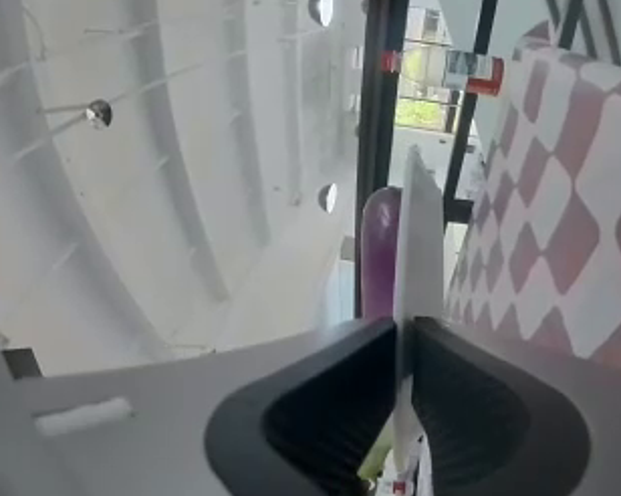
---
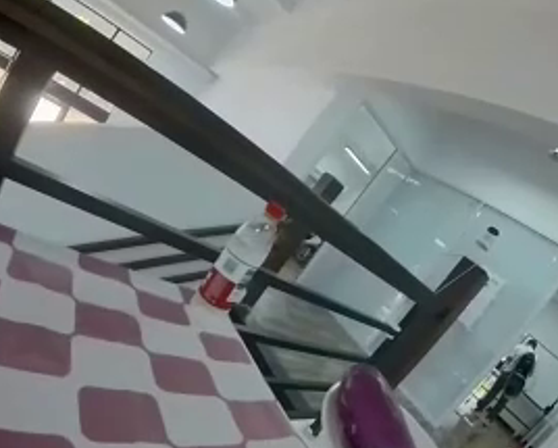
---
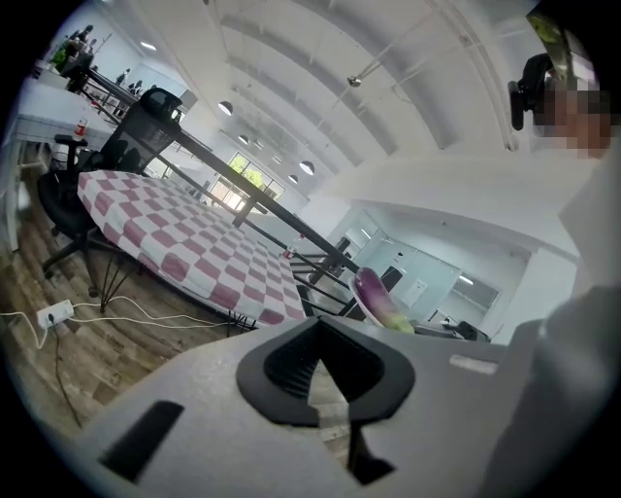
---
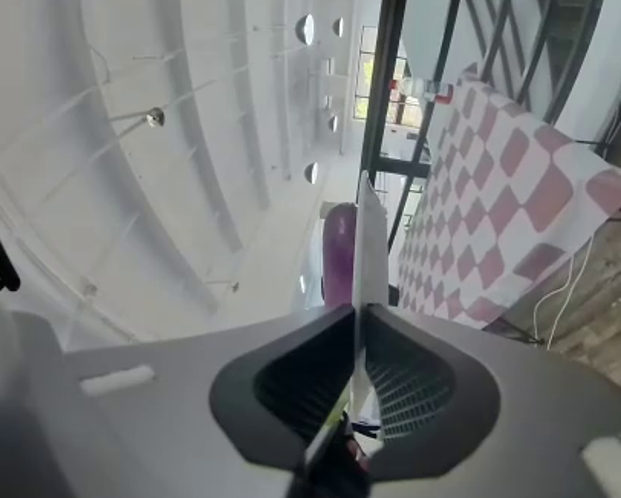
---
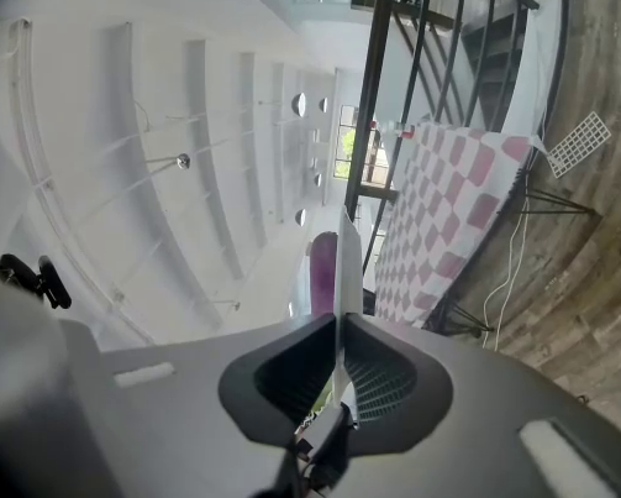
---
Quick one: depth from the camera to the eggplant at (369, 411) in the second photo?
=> 0.19 metres
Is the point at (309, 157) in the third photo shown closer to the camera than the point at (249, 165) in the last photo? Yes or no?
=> no
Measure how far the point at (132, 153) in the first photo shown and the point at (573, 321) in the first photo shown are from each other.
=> 3.94 metres
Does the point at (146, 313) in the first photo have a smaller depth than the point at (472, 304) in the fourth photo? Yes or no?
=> no
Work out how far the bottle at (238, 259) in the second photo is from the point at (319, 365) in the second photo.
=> 2.67 metres
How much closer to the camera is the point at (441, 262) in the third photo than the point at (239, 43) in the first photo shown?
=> 0.97 metres
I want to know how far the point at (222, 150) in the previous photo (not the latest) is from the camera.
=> 4.15 metres
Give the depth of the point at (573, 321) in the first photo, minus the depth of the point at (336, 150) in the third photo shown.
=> -4.10 metres
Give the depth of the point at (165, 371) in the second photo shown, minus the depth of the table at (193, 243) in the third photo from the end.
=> -0.11 metres
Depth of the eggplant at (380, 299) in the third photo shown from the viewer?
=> 0.20 metres
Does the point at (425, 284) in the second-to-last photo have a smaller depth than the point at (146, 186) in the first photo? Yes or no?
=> yes
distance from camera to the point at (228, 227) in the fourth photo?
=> 5.01 metres
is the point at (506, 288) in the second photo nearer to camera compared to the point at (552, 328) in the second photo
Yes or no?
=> yes
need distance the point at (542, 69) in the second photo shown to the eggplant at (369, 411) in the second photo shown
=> 2.48 metres
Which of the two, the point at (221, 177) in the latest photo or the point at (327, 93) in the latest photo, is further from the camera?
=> the point at (327, 93) in the latest photo
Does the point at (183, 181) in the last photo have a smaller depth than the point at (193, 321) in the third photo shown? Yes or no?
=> no
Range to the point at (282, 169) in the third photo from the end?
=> 6.02 metres
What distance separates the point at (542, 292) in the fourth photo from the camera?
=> 0.90 metres
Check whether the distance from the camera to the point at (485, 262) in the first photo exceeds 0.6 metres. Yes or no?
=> no
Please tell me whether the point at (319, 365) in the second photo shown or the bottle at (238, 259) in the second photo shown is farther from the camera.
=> the point at (319, 365) in the second photo shown
